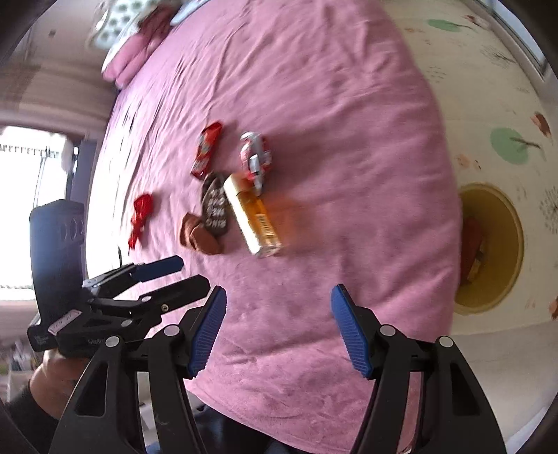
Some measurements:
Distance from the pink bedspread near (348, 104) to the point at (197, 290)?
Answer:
266 millimetres
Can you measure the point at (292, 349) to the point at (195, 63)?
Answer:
730 millimetres
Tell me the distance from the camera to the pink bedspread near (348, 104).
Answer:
225 millimetres
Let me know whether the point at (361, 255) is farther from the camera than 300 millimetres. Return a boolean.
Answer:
false
